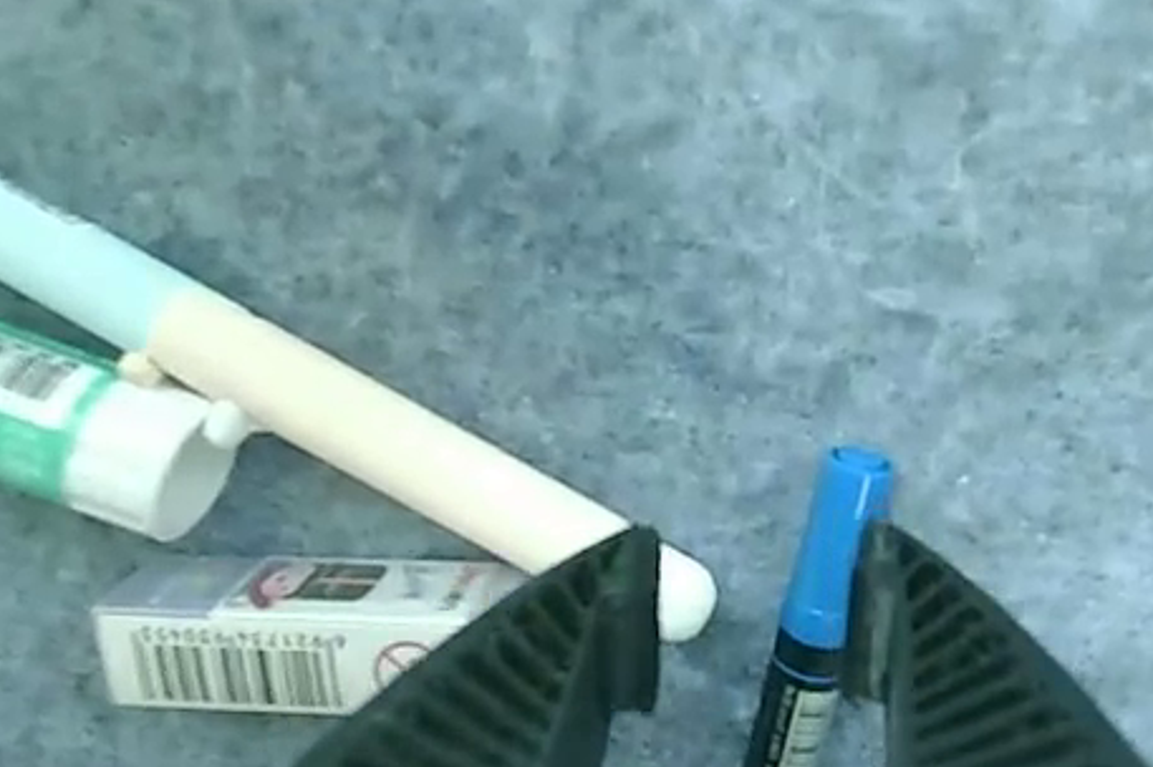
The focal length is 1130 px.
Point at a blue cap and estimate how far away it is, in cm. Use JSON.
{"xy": [854, 480], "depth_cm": 14.3}
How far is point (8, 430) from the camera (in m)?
0.140
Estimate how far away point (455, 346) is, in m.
0.150
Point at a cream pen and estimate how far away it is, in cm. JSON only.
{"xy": [304, 397], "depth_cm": 14.3}
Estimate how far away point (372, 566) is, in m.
0.158
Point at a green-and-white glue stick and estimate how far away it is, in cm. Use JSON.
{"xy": [8, 404], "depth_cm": 14.0}
